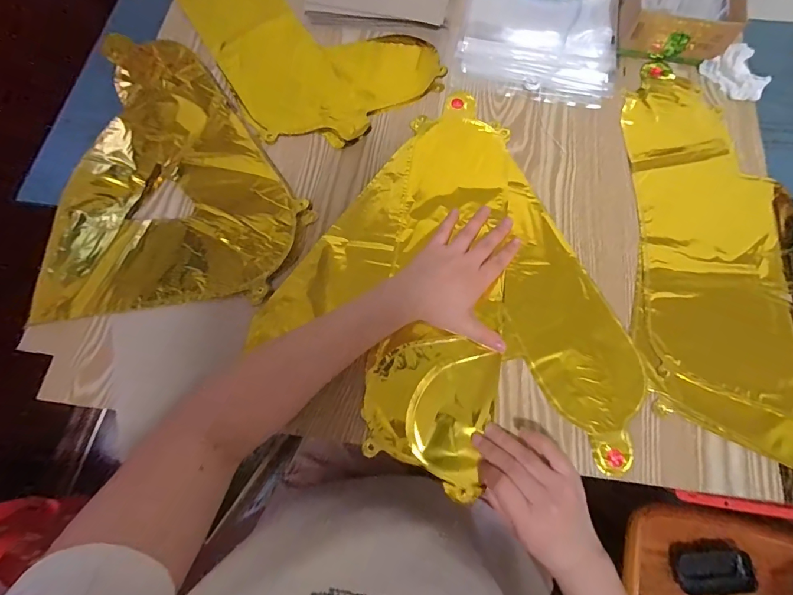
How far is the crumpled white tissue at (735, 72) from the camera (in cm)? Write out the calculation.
Opposite edges: (706, 59), (756, 101)
Real span ≈ 8.1 cm
Span in the image = √((756 − 706)² + (101 − 59)²) = 65 px
Focal length ≈ 420 px
Distance = focal length × real span / span in the image = 420 × 8.1 / 65 = 52.3 cm
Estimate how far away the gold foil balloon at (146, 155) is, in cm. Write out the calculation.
Opposite edges: (121, 34), (121, 313)
Real span ≈ 32.7 cm
Span in the image = 313 − 34 = 279 px
Distance = focal length × real span / span in the image = 420 × 32.7 / 279 = 49.2 cm
